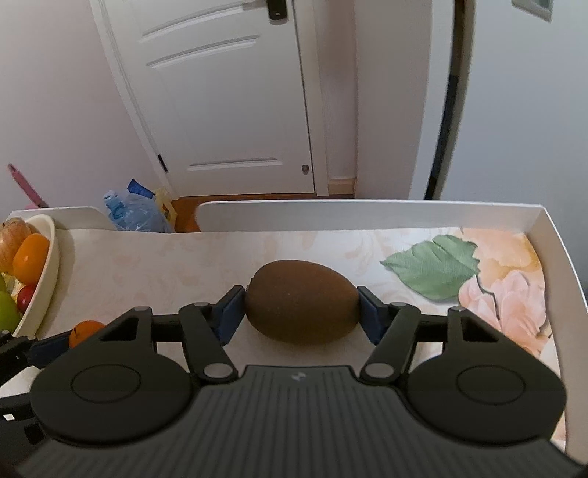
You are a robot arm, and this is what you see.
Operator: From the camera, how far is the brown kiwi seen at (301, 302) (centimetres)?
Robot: 11.6 cm.
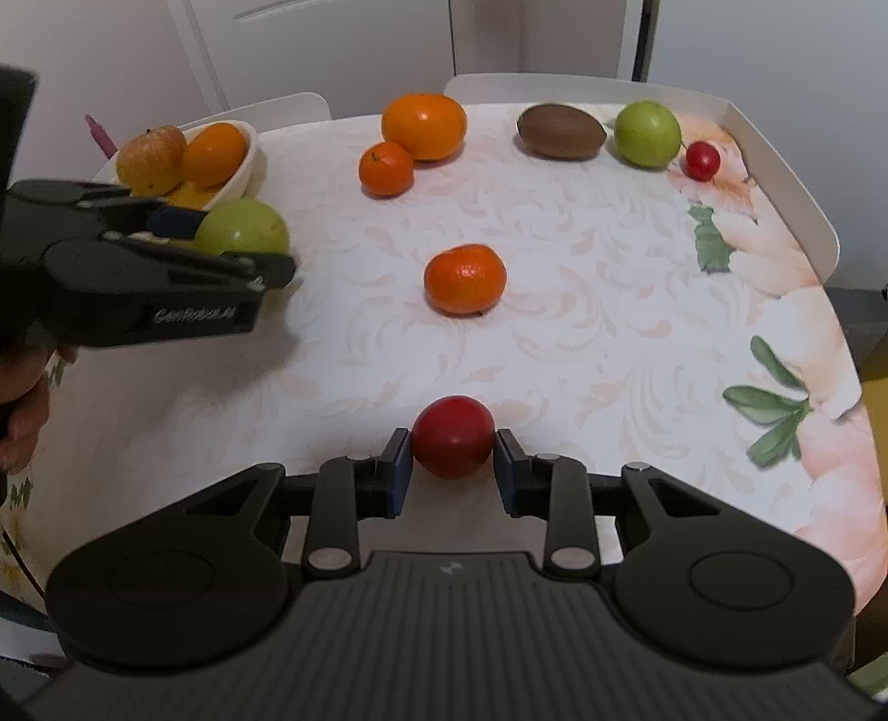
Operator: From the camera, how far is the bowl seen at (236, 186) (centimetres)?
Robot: 24.9 cm.
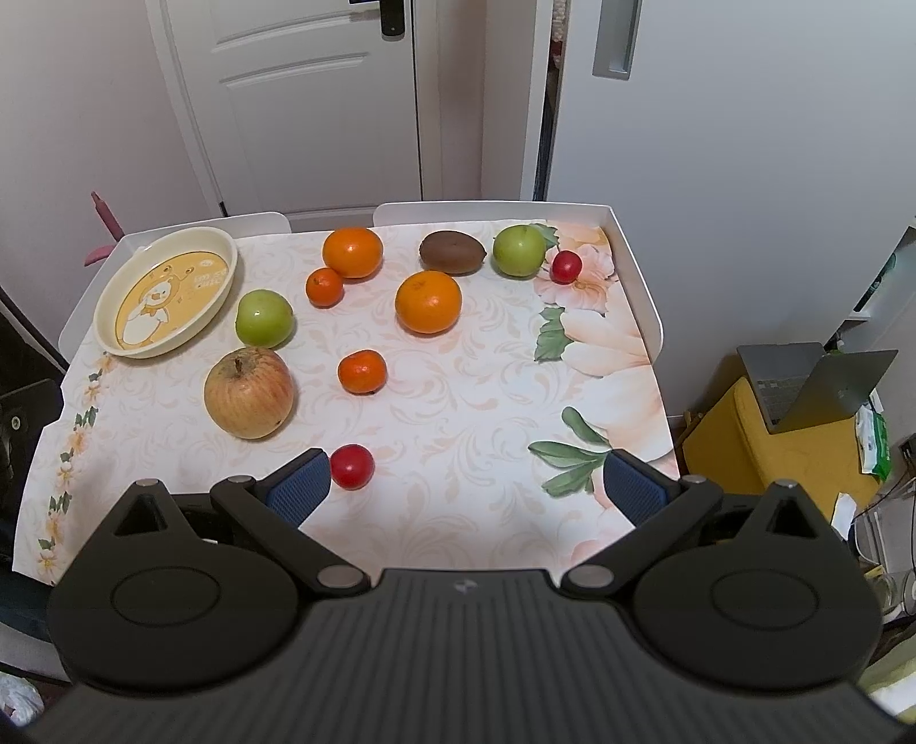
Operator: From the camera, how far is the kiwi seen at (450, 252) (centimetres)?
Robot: 41.2 cm.
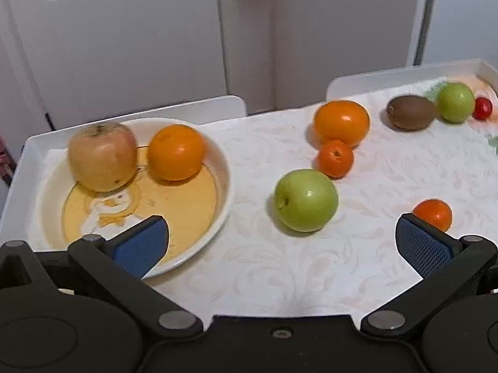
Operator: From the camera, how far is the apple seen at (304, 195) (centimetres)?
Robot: 28.4 cm.
